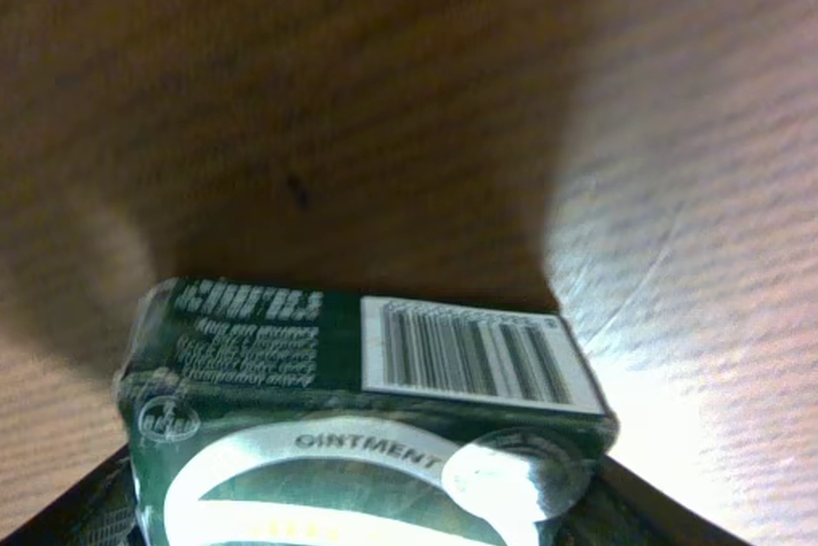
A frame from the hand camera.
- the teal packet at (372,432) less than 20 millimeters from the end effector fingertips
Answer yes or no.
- no
